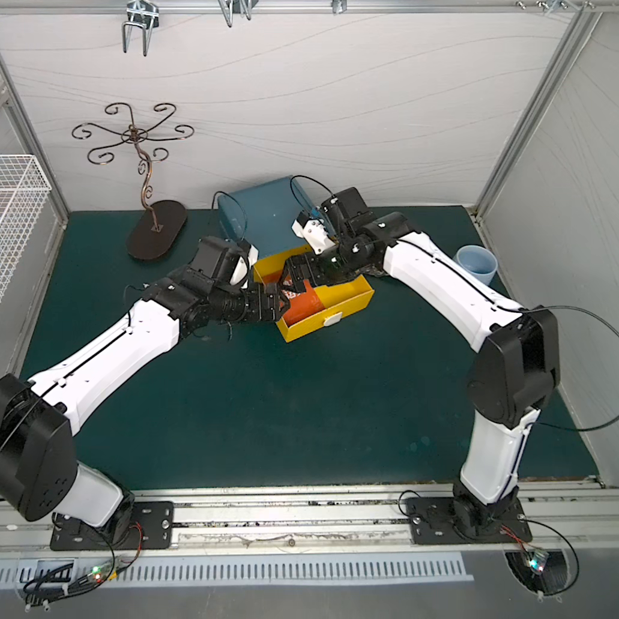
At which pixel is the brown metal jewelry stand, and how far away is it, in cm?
(159, 224), 117.0 cm
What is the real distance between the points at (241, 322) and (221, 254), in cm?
14.5
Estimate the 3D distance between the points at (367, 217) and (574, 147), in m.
0.558
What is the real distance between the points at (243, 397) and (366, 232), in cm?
46.2
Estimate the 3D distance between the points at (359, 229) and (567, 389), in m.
0.701
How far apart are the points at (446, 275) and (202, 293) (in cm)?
33.5
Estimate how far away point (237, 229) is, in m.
0.898
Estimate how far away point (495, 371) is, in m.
0.493
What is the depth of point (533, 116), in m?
1.018
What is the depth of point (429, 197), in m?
1.166
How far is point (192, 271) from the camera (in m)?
0.642
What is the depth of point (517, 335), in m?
0.542
